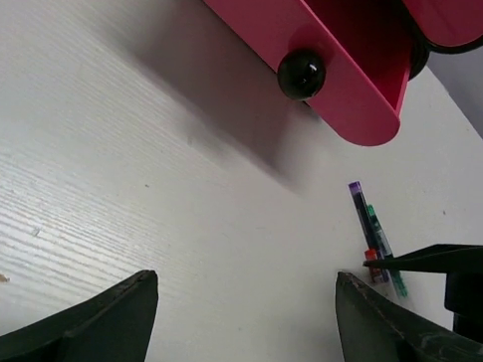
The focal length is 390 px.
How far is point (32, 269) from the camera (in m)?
0.212
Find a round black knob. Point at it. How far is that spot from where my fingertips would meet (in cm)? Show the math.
Where the fingertips would meet: at (244, 280), depth ≈ 14.9 cm
Round black knob: at (302, 69), depth ≈ 23.8 cm
Ahead = object depth − fingertip depth = 23.8 − 14.9 = 8.9 cm
Right of the fingertips ≈ 3.2 cm
Down from the fingertips ≈ -11.9 cm
Distance = √(ahead² + right² + down²) = √(8.9² + 3.2² + (-11.9)²) = 15.2 cm
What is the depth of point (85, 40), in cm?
25.1
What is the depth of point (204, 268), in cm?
28.3
